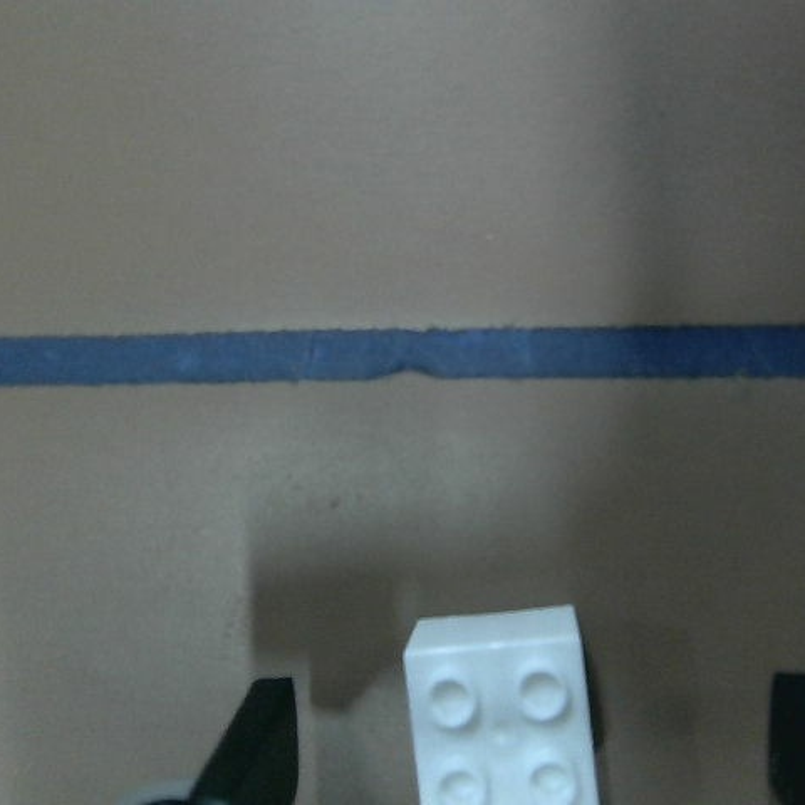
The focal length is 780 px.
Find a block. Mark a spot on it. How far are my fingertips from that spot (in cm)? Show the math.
Where the fingertips would meet: at (537, 683), depth ≈ 16.0 cm
Block: at (497, 688), depth ≈ 13.7 cm
Forward = object depth − fingertip depth = 13.7 − 16.0 = -2.3 cm
Right of the fingertips ≈ -0.9 cm
Down from the fingertips ≈ -0.8 cm
Straight-line distance = √(forward² + right² + down²) = √((-2.3)² + (-0.9)² + (-0.8)²) = 2.6 cm
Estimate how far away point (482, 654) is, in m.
0.137
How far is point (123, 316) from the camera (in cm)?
15.6
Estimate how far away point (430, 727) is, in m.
0.137
